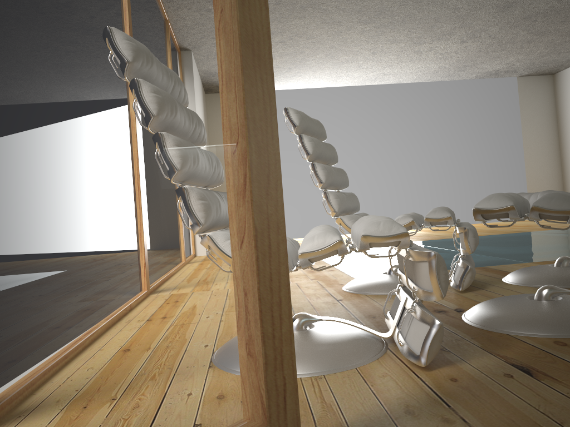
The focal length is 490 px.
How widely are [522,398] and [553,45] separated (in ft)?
23.1

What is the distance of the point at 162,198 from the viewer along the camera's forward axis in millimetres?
681

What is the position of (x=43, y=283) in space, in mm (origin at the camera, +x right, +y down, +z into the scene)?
(-269, 95, 550)

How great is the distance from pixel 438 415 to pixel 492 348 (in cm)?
50

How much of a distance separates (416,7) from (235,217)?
16.3ft

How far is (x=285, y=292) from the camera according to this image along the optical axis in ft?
2.76

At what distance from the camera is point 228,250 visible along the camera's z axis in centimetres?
77

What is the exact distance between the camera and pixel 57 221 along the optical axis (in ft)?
1.86

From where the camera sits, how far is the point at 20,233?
0.54 metres

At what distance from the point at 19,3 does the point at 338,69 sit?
22.7 feet

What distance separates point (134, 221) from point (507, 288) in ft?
6.85

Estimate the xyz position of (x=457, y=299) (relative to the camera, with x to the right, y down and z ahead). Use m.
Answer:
(0.74, 0.43, 2.11)

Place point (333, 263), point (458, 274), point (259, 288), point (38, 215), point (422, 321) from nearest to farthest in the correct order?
point (38, 215) < point (259, 288) < point (422, 321) < point (458, 274) < point (333, 263)

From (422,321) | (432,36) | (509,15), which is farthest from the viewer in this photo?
(432,36)

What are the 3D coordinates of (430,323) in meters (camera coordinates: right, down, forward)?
(0.37, 0.32, 1.25)

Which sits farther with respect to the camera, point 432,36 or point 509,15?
point 432,36

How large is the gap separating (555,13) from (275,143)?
19.6ft

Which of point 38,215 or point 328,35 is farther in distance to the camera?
point 328,35

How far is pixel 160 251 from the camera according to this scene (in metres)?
0.67

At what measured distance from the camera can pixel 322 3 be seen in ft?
15.9

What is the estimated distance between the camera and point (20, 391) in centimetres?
52

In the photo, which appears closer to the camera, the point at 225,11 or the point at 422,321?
the point at 225,11

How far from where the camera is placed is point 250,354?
2.58ft
